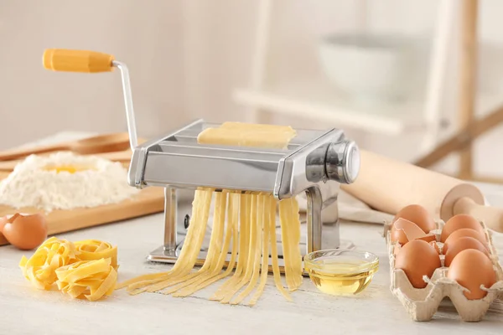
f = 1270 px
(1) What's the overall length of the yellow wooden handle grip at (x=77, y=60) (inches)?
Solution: The physical length of the yellow wooden handle grip at (x=77, y=60) comes to roughly 2.9 in.
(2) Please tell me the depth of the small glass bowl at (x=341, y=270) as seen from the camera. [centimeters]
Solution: In camera coordinates, the small glass bowl at (x=341, y=270) has a depth of 122.9 cm.
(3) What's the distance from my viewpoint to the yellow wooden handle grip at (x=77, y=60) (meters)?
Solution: Looking through the camera, the yellow wooden handle grip at (x=77, y=60) is about 1.386 m away.
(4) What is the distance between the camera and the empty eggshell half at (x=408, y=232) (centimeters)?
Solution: In this image, the depth of the empty eggshell half at (x=408, y=232) is roughly 127.0 cm.
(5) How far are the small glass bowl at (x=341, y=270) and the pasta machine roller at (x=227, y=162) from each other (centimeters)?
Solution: distance from the small glass bowl at (x=341, y=270) to the pasta machine roller at (x=227, y=162) is roughly 15.4 cm
